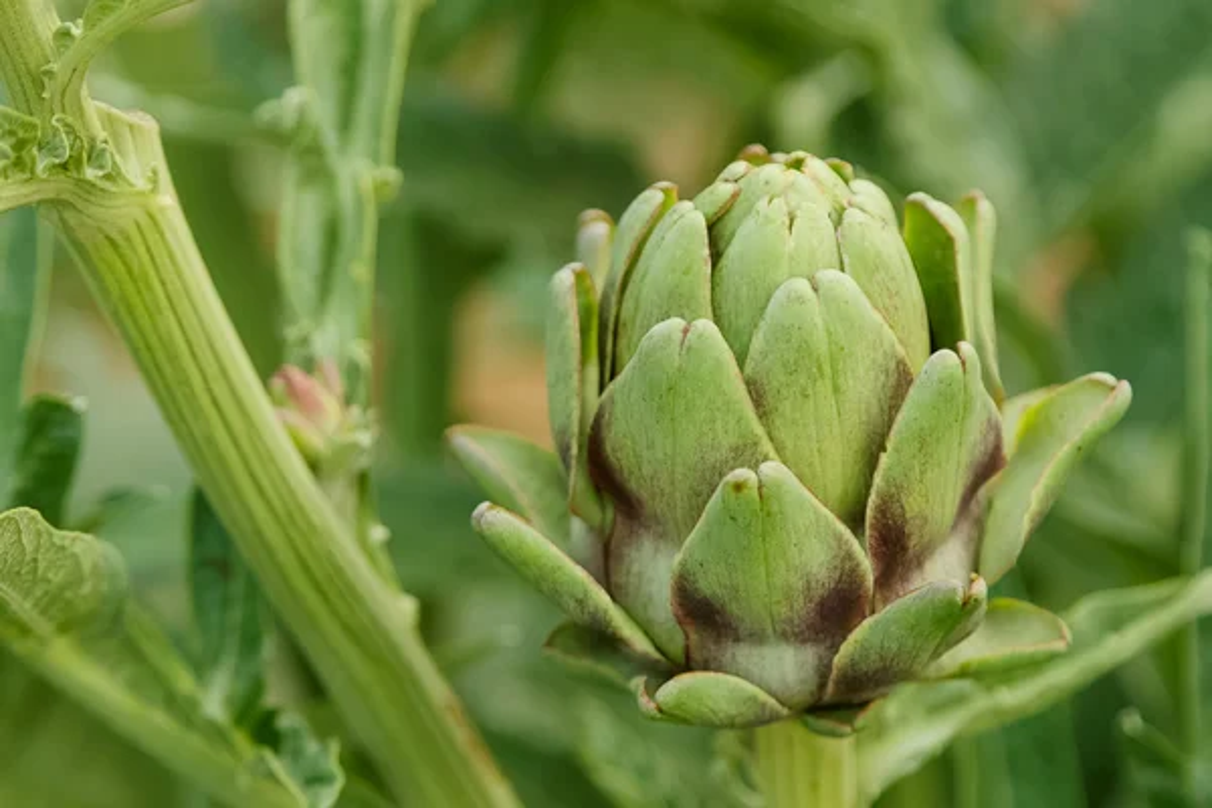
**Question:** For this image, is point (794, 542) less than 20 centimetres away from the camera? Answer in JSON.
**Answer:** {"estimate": false}

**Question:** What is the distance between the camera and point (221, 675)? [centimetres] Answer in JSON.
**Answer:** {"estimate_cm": 43.7}

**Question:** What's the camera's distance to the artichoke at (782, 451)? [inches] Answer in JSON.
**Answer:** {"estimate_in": 14.6}

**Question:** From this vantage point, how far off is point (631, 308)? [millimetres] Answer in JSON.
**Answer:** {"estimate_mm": 383}

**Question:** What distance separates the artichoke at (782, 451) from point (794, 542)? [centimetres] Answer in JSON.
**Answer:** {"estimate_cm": 1.4}

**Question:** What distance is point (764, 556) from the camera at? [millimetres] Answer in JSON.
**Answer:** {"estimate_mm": 366}

